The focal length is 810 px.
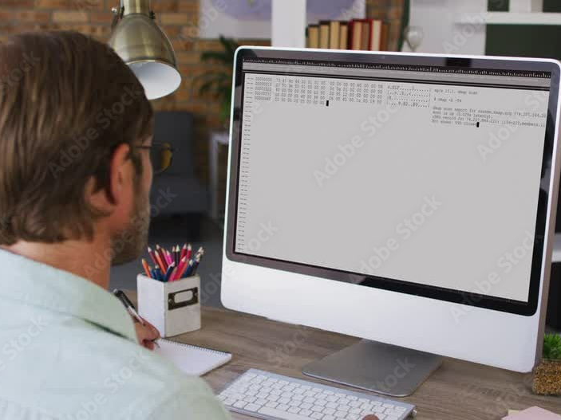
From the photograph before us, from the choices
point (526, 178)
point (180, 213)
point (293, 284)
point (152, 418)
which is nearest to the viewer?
point (152, 418)

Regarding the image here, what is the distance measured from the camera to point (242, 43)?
6160 mm

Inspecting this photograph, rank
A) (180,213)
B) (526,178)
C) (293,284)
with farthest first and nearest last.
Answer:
(180,213) > (293,284) > (526,178)

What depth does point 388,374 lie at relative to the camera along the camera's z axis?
1.31 metres

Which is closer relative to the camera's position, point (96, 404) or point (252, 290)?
point (96, 404)

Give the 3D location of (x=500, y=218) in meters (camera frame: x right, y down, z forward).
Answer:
(0.33, 0.01, 1.19)

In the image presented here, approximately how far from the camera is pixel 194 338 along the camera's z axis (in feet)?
4.93

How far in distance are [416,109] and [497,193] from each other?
0.59ft

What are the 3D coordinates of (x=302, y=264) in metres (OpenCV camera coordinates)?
(0.04, 0.09, 1.37)

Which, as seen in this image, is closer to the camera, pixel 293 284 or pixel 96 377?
pixel 96 377

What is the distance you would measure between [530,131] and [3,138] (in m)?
0.73

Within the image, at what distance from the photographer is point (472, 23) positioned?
2.86 m

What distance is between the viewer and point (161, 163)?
1220mm

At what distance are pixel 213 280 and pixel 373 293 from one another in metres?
3.40

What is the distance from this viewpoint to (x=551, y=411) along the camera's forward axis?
1.18 m

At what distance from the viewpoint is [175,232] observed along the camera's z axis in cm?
562

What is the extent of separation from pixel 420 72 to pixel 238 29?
16.5 ft

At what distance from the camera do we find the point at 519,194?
3.86ft

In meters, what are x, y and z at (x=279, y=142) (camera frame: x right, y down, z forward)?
(0.00, -0.12, 1.37)

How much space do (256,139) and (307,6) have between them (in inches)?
184

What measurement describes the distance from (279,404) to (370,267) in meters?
0.27

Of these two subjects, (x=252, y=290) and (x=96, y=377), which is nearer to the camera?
(x=96, y=377)

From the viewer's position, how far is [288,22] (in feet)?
8.58
